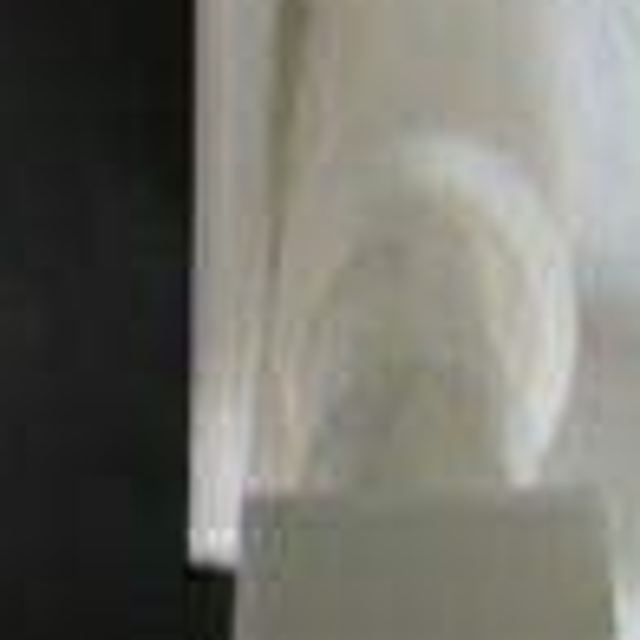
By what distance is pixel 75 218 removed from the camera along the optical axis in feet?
0.497

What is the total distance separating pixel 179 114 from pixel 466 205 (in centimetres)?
5.6

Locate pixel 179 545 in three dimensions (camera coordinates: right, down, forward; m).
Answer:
(-0.024, 0.022, 0.179)

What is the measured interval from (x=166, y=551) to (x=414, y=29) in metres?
0.094

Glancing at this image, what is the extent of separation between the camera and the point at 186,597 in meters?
0.185

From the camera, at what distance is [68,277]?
0.156 m

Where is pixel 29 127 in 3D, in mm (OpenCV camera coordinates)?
(-40, -15, 146)

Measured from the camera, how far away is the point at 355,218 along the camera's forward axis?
0.100 meters

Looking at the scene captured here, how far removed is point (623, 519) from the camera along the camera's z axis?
144mm

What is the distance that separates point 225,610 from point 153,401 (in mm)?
31

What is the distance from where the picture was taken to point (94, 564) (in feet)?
0.600

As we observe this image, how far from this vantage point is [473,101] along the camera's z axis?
98mm

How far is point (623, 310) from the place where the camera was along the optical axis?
0.486ft

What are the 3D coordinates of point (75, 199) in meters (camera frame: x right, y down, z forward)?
(-0.035, -0.010, 0.150)

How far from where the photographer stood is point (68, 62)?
0.141 metres
